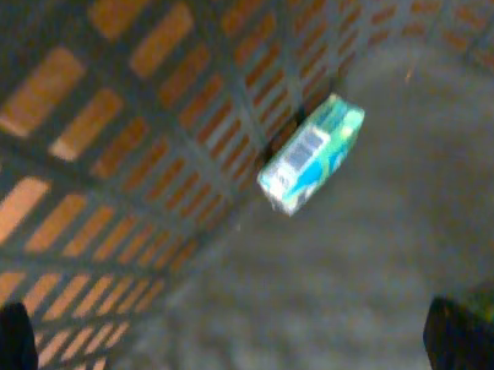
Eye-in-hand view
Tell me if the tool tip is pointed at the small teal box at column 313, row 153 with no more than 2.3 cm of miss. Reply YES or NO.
NO
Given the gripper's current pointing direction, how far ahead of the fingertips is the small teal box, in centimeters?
15.4 cm
